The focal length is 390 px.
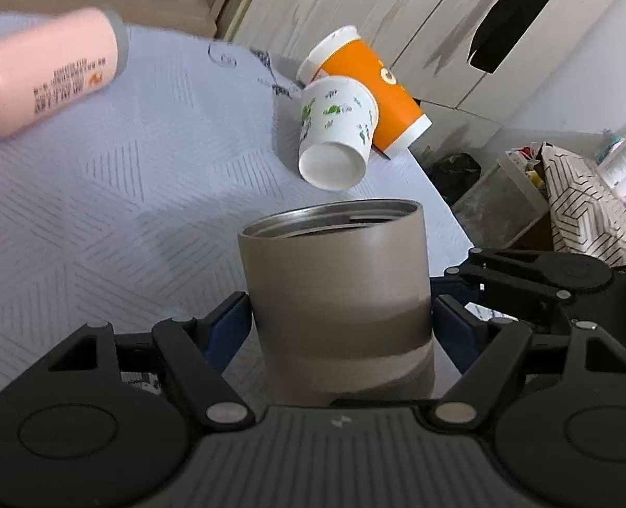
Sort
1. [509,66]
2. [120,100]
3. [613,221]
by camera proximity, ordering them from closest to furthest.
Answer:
[120,100] → [613,221] → [509,66]

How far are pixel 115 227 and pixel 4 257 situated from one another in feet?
0.225

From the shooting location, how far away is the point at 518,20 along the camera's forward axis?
2.048 ft

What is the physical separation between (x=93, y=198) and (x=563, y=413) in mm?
233

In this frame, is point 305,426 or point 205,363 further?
point 205,363

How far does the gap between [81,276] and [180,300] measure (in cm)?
5.5

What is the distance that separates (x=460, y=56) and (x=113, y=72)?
89.2 cm

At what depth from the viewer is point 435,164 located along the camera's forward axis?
4.408 ft

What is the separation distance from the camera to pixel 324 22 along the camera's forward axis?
0.627m

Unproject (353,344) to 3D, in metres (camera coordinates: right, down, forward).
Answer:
(0.012, 0.028, 0.119)

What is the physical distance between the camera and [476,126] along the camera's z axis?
122.5cm

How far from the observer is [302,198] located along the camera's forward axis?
293 mm

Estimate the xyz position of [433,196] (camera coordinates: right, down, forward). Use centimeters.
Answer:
(13.0, -6.1, 40.6)

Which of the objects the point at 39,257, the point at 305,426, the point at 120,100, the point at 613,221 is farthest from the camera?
the point at 613,221

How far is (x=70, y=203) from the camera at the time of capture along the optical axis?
7.49 inches

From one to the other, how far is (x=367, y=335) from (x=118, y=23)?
0.824 feet

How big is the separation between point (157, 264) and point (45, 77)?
0.130 metres

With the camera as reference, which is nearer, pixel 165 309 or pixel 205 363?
pixel 205 363

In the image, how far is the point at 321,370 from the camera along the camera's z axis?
0.123 m

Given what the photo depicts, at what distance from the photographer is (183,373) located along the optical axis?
3.02 inches

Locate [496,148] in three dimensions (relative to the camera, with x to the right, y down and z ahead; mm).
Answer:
(702, -395, 1340)

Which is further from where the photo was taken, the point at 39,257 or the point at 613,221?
the point at 613,221

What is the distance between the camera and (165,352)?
0.084m
